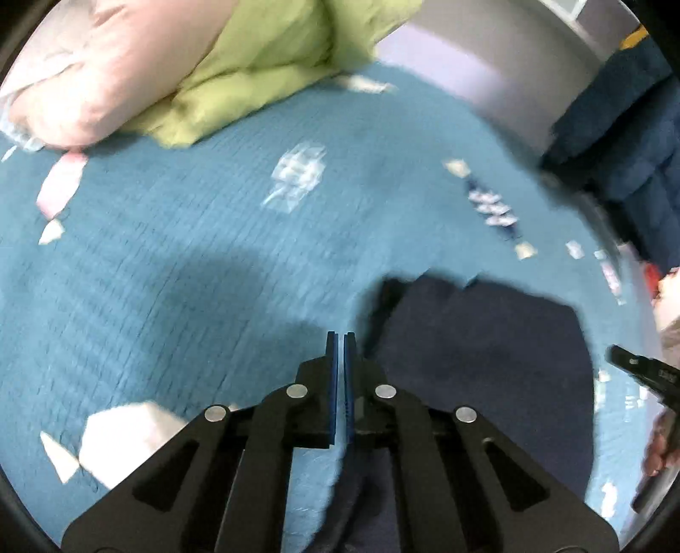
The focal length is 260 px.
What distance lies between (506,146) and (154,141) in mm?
694

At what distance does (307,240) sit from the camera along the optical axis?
0.207 meters

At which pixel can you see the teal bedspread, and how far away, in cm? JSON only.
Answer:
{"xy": [191, 264], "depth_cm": 16.7}

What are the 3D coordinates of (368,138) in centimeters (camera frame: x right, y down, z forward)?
(3.5, -18.5, 30.9)

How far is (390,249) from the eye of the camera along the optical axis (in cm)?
22.9

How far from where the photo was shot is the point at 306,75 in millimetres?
313

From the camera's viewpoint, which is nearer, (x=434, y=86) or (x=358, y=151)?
(x=358, y=151)

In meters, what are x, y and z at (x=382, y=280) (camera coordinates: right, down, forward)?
(0.033, 0.002, 0.209)

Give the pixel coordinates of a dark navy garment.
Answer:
(480, 362)

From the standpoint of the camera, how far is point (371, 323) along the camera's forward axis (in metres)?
0.188

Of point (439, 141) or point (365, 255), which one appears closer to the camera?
point (365, 255)

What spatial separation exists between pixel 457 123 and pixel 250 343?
0.553 meters

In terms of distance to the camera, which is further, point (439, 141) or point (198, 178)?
point (439, 141)

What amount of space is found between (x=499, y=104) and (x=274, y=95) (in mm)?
649

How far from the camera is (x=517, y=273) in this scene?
272 millimetres

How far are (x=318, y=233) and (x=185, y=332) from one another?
5.07 inches

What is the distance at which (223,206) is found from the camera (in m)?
0.197

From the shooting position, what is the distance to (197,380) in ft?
0.443

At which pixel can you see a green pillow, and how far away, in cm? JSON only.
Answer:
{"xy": [264, 72], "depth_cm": 25.0}

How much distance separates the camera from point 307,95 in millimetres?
330
